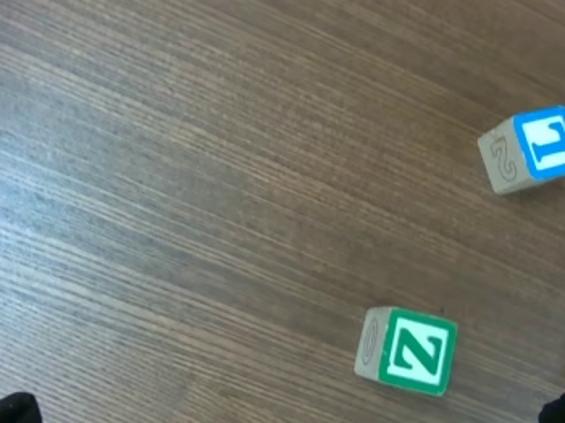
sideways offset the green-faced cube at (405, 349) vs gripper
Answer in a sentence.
Lining my fingers up with the green-faced cube at (405, 349) takes a sideways move of 4.2 cm right.
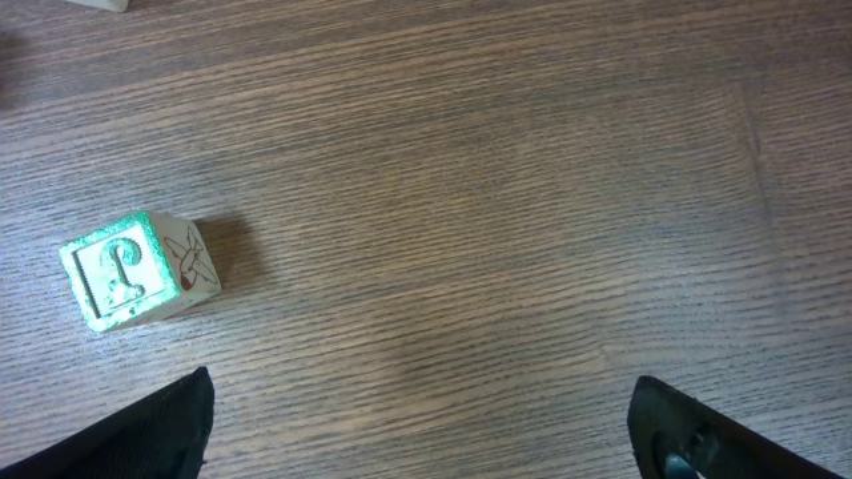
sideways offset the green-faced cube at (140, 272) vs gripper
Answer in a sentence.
Lining my fingers up with the green-faced cube at (140, 272) takes a sideways move of 8.7 cm left.
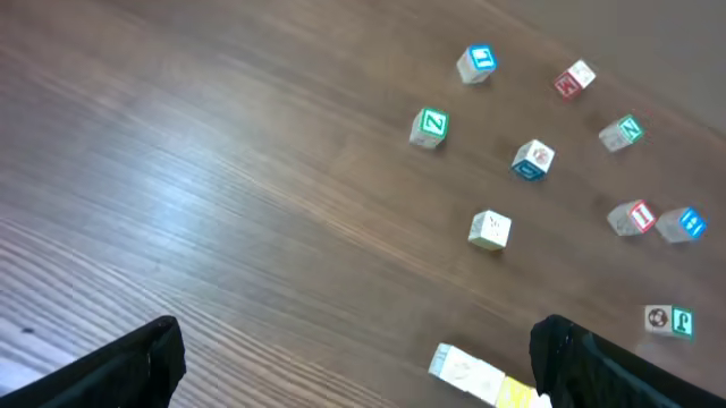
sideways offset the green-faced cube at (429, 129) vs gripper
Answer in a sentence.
Lining my fingers up with the green-faced cube at (429, 129) takes a sideways move of 6.8 cm right.
